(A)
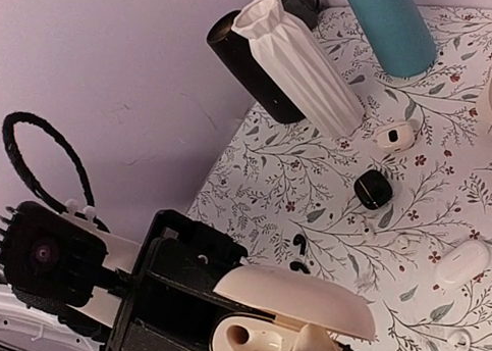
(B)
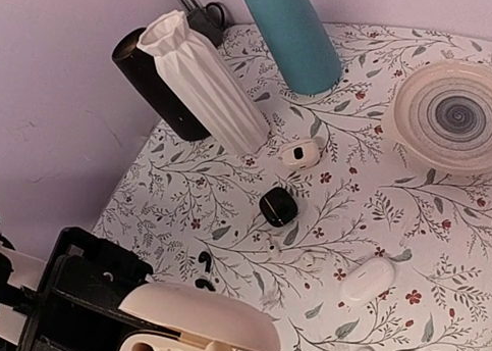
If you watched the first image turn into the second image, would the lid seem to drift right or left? Left
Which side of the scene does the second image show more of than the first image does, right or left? Right
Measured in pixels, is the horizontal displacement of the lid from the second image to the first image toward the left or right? Right
